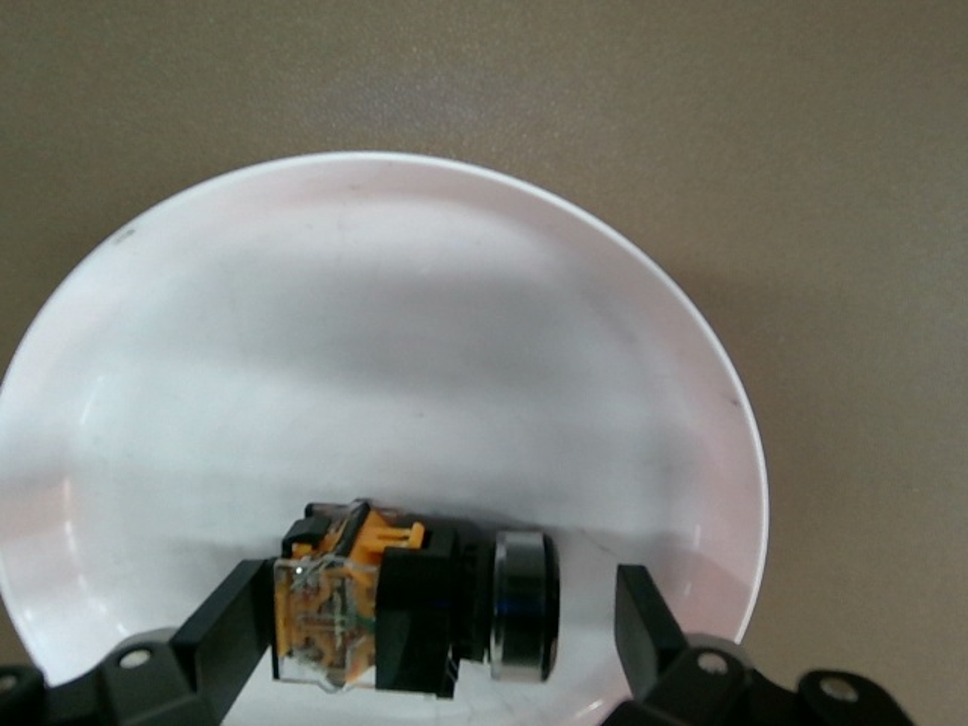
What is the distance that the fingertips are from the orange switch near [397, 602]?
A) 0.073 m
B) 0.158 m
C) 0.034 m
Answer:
C
